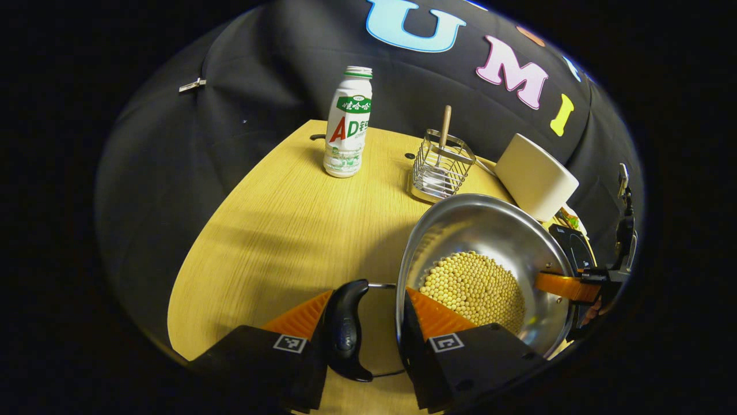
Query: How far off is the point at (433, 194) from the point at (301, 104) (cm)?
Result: 49.0 cm
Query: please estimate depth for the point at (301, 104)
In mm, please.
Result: 446 mm
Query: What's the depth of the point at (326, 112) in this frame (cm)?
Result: 47.9 cm
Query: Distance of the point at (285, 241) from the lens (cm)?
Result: 18.5 cm
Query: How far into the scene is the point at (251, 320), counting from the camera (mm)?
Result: 111 mm
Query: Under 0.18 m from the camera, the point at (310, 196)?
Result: no
